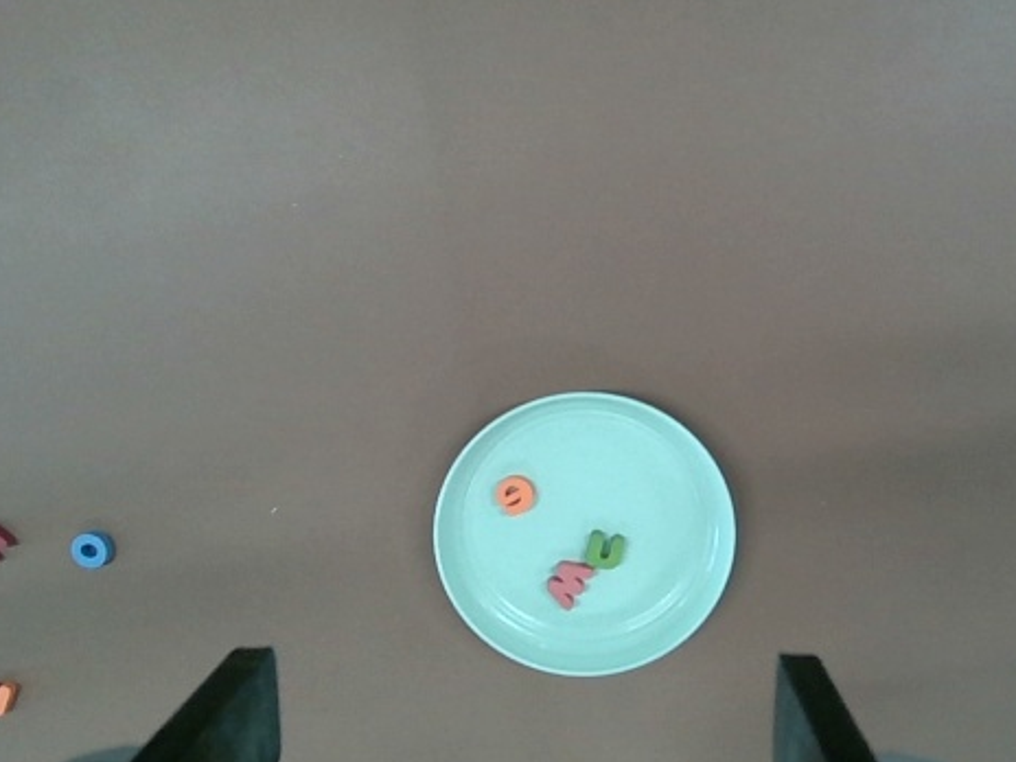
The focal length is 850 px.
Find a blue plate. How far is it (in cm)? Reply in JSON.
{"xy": [612, 465], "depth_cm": 56.7}
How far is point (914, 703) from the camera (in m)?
0.60
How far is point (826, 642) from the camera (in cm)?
59.5
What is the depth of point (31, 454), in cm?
57.6
